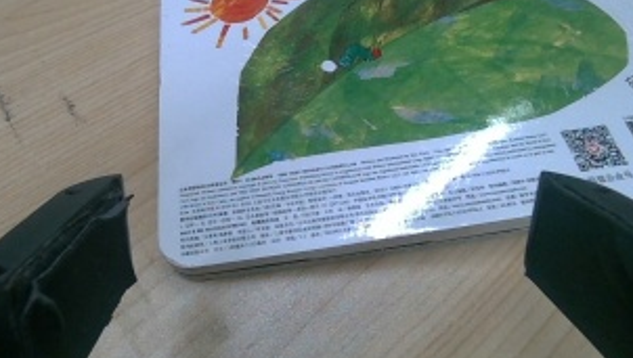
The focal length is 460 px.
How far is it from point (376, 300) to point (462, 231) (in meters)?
0.032

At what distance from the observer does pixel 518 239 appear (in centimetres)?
14.5

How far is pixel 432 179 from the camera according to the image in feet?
0.459

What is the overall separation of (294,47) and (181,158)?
5.8 cm

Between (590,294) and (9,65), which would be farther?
(9,65)

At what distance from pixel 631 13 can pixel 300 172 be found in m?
0.135

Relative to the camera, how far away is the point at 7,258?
6.0cm

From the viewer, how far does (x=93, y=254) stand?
75 mm

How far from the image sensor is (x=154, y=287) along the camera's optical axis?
13.3 centimetres

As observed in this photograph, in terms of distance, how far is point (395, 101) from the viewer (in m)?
0.152

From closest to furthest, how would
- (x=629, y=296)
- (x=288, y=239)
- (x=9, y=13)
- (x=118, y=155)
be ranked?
(x=629, y=296)
(x=288, y=239)
(x=118, y=155)
(x=9, y=13)

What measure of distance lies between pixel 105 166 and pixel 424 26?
124 millimetres

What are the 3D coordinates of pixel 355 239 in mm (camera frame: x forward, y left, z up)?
(131, -11, -17)

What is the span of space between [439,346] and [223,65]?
0.114 meters

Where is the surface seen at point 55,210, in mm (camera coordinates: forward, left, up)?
(73, 44, -5)

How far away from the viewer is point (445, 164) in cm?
14.2

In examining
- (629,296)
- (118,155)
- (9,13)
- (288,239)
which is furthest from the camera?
(9,13)

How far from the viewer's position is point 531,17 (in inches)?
6.66

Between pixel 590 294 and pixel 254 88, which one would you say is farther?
pixel 254 88

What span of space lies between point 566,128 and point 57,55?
18.8 cm

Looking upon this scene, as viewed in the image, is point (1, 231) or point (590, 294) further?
point (1, 231)

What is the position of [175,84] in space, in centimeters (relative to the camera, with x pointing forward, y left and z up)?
(15.6, 5.0, 3.3)

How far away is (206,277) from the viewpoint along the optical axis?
135 mm
